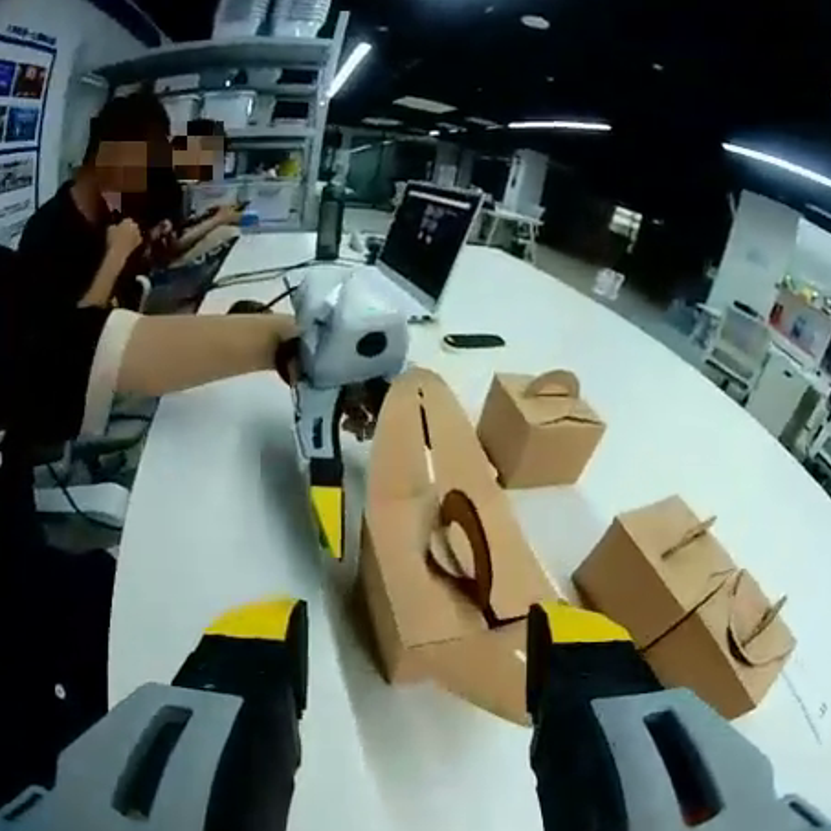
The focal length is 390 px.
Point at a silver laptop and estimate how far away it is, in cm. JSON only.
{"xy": [433, 221], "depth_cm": 71.7}
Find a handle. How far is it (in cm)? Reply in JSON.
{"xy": [560, 384], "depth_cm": 37.4}
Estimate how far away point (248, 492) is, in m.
0.328
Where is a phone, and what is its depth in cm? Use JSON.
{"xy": [457, 340], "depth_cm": 63.7}
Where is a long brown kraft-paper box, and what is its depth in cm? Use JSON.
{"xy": [433, 633], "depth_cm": 17.3}
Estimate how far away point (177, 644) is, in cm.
20.0
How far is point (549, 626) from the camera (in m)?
0.088
